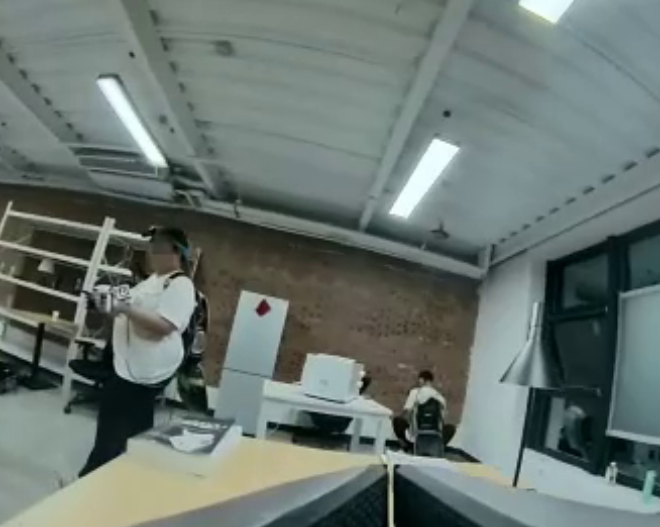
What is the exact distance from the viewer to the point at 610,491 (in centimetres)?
118.7

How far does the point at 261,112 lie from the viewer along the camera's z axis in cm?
265.5

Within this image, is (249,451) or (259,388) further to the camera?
(259,388)

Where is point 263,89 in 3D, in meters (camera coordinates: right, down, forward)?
(-0.561, -1.396, 2.385)

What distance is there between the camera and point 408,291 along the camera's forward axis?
4070 millimetres

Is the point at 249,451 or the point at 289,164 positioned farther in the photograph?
the point at 289,164

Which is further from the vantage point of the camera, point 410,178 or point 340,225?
point 340,225

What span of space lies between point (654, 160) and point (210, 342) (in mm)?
4868

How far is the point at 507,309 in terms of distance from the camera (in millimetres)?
3280

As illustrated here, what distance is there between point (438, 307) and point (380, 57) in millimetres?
3196

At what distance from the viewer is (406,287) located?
13.402 feet

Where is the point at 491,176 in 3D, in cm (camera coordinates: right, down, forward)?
(146.6, -85.9, 258.6)

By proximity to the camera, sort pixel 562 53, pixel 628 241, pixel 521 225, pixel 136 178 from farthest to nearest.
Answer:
pixel 136 178 > pixel 521 225 > pixel 628 241 > pixel 562 53

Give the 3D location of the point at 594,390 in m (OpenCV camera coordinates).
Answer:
(2.359, 1.090, 1.940)

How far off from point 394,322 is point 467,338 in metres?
1.12

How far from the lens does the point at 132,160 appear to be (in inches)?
139.33

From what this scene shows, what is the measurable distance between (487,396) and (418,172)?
279.1 centimetres

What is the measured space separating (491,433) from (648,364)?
1.94 m

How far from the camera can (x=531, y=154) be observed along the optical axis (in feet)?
6.99

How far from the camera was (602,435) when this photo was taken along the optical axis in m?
1.64

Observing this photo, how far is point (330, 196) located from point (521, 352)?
3.44 m

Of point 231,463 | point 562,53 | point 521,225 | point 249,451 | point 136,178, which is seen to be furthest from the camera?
point 136,178

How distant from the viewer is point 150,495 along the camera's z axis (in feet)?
1.30
